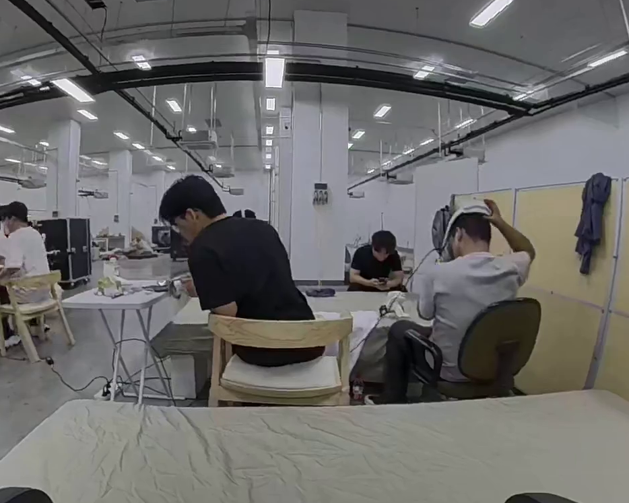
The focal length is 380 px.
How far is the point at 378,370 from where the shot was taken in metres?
2.11

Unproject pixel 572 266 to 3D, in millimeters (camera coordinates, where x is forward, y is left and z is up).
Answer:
(1900, -1484, -37)

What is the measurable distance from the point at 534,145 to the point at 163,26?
8103 millimetres

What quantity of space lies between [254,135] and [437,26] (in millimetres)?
4459

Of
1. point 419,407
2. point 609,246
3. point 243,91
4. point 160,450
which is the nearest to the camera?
point 160,450

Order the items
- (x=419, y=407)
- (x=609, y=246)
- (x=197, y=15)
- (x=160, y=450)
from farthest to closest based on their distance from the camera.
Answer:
(x=197, y=15) > (x=609, y=246) > (x=419, y=407) > (x=160, y=450)

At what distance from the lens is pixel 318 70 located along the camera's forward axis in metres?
5.98

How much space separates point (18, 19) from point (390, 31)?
7.10 meters

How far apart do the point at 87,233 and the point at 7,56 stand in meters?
4.44

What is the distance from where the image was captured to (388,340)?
1934 mm

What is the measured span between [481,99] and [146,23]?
21.214ft

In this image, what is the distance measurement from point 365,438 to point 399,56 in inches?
277.53

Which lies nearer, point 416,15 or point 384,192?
point 416,15

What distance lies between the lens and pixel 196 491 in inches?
25.36

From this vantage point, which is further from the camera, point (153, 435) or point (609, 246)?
point (609, 246)

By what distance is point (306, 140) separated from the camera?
672.7 centimetres

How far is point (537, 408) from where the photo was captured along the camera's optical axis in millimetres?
1067

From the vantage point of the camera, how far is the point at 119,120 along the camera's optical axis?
287.35 inches

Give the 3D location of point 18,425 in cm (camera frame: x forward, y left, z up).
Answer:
(147.4, 157.5, -88.6)

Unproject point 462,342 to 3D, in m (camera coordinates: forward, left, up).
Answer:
(1.436, -0.600, -0.348)

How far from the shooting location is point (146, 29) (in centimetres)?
625.7

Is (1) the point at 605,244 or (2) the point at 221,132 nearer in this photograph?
(1) the point at 605,244

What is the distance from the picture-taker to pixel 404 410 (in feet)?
3.55
